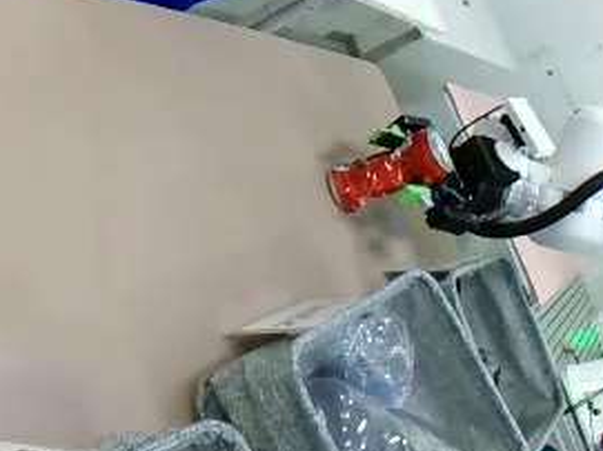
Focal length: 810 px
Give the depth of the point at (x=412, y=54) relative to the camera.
353 cm.
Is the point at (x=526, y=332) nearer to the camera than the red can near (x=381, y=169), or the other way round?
The red can near (x=381, y=169).
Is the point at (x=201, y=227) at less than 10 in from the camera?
No.
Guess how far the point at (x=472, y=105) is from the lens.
208 cm.
